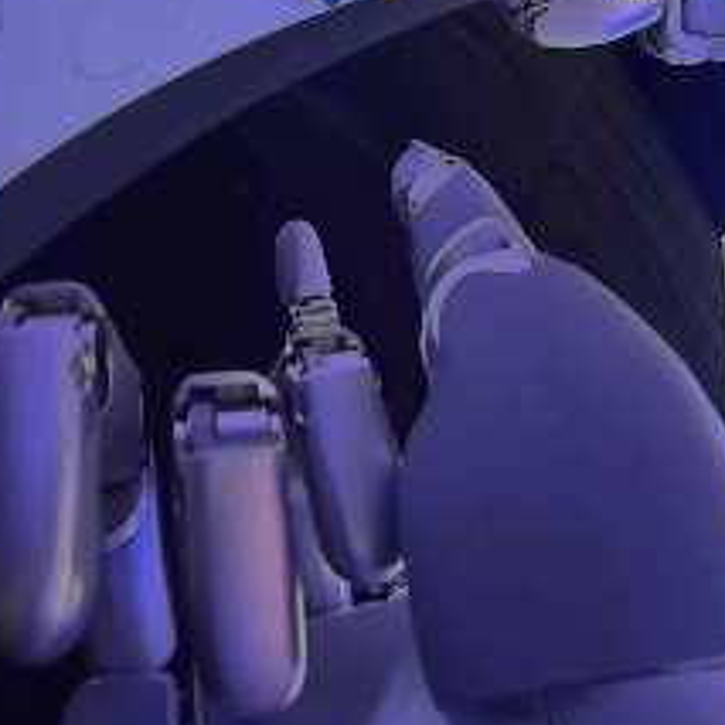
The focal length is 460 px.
Prompt: How far from the camera would you say the surface at (x=338, y=42) is?
1: 40 cm 2: 20 cm 3: 80 cm
Response: 1

Prompt: How far from the camera would you say the surface at (x=76, y=107) is?
1: 19 cm 2: 38 cm
Response: 1

Prompt: How far from the camera would you say the surface at (x=304, y=45) is?
1: 35 cm 2: 52 cm
Response: 1

Prompt: How far from the camera would you say the surface at (x=212, y=11) is?
1: 13 cm 2: 22 cm
Response: 2

Prompt: How far from the camera would you say the surface at (x=52, y=15) is?
1: 31 cm 2: 14 cm 3: 67 cm
Response: 2

Prompt: How far from the camera would you say the surface at (x=243, y=8) is?
1: 119 cm 2: 41 cm 3: 24 cm 4: 70 cm
Response: 3

